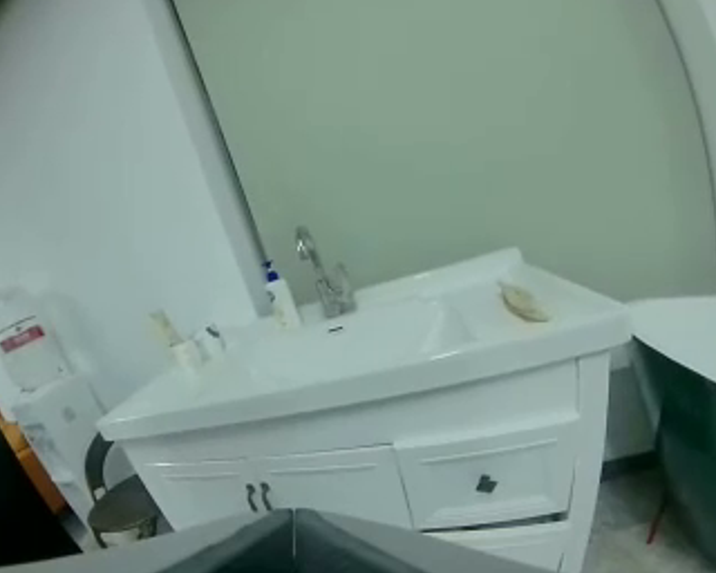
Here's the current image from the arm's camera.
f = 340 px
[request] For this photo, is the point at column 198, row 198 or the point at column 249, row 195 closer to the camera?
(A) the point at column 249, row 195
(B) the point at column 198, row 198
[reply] B
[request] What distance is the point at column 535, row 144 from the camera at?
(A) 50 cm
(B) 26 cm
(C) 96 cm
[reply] C
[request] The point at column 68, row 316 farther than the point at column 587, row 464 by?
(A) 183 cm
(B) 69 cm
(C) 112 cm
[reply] B
